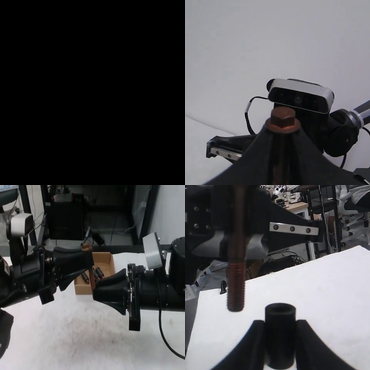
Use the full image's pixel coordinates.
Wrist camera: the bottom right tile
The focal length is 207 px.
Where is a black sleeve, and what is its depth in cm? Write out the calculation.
Location: (280, 334)
Opposite edges: (280, 302), (280, 369)
Apparent size = 369 - 302 = 67 px
Actual size ≈ 3.5 cm
Distance = focal length · actual size / apparent size = 207 · 3.5 / 67 = 10.8 cm
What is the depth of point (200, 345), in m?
0.488
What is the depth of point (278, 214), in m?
0.176
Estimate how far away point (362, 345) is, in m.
0.382
